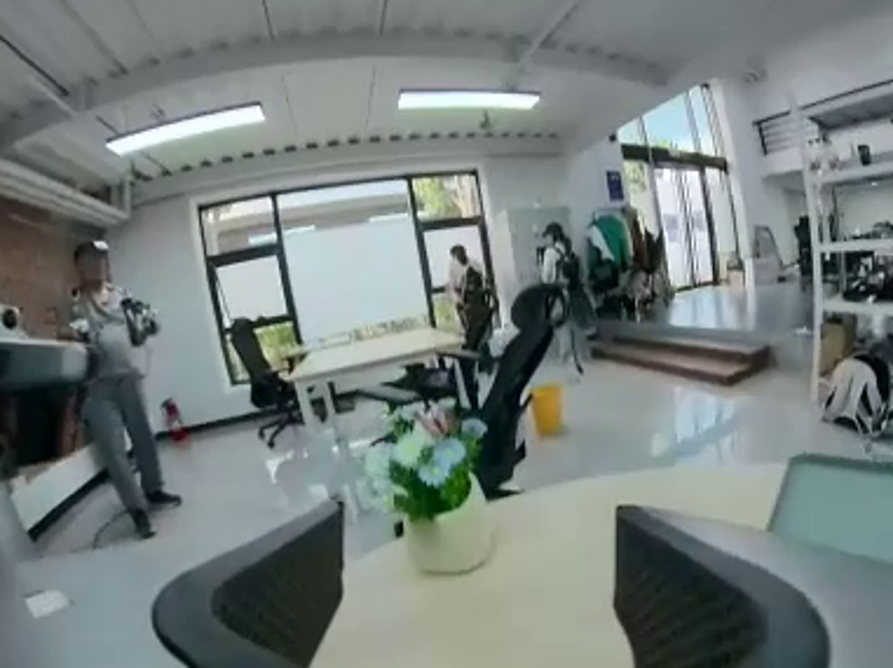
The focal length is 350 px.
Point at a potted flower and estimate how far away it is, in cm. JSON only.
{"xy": [439, 537], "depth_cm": 36.9}
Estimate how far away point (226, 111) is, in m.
1.880
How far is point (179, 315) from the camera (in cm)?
339.4
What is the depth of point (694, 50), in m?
2.338
